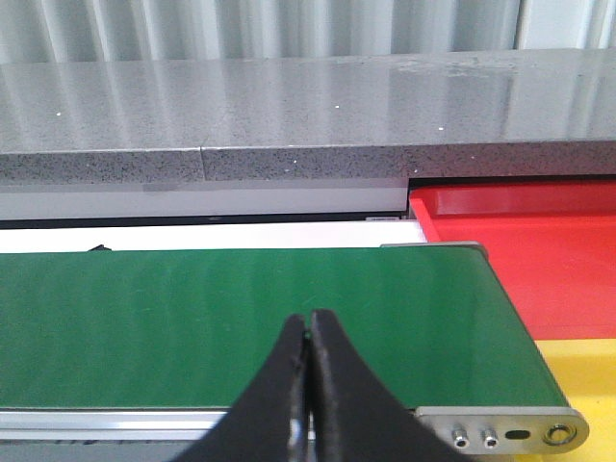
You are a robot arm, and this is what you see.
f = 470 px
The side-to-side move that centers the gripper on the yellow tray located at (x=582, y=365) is 176 millimeters right.
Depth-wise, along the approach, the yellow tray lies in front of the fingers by 161 millimeters.
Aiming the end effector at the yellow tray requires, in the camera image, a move down.
